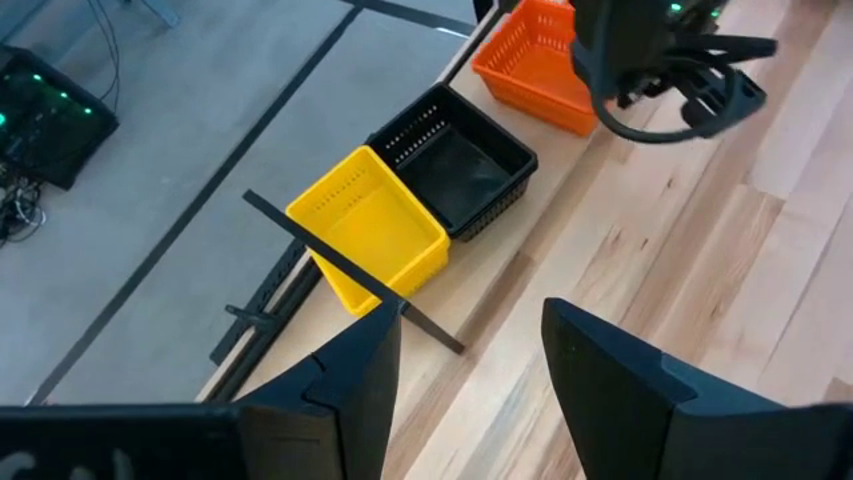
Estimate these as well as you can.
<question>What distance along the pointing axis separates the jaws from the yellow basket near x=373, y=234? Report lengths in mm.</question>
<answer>Approx. 366 millimeters.</answer>
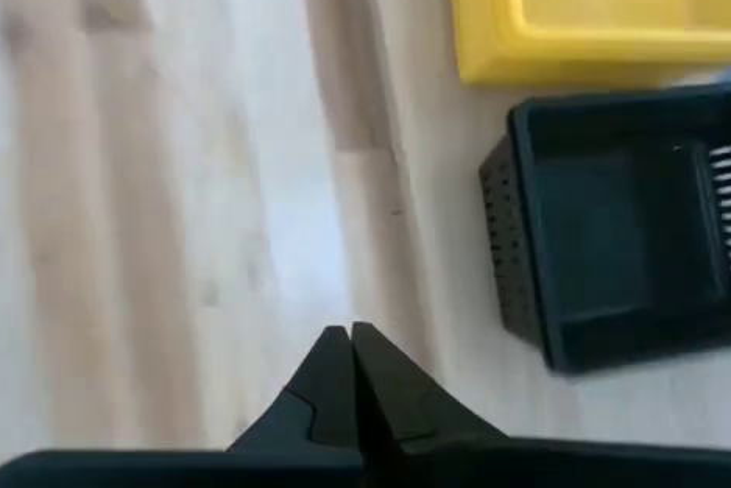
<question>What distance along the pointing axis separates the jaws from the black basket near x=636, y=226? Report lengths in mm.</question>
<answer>Approx. 173 millimeters.</answer>
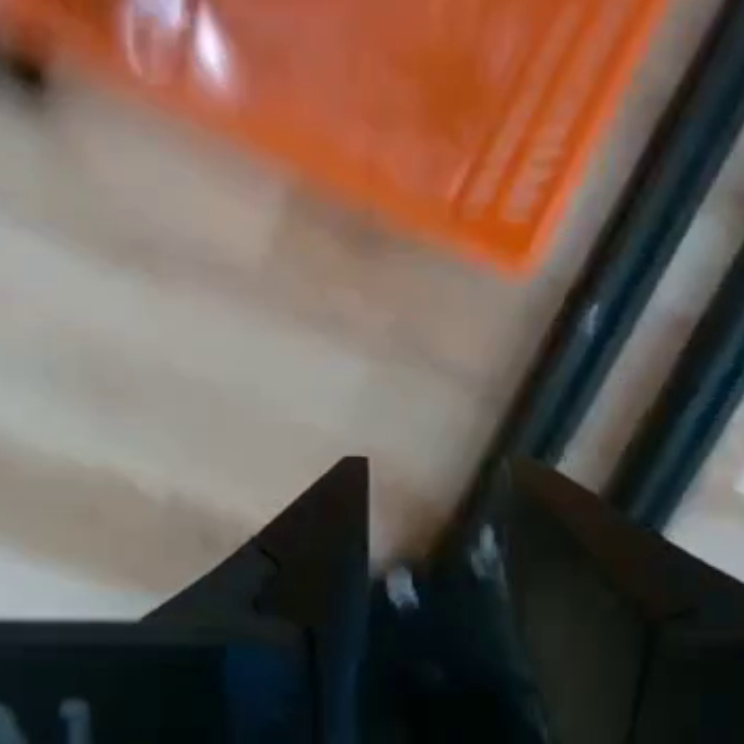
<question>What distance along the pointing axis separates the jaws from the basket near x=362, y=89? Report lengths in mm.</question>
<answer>Approx. 152 millimeters.</answer>
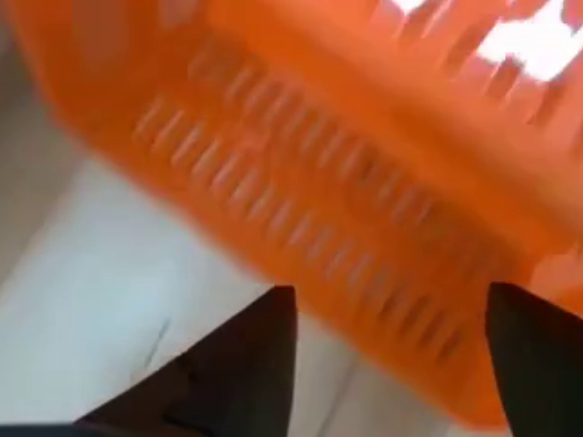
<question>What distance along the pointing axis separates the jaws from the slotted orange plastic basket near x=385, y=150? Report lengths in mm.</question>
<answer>Approx. 71 millimeters.</answer>
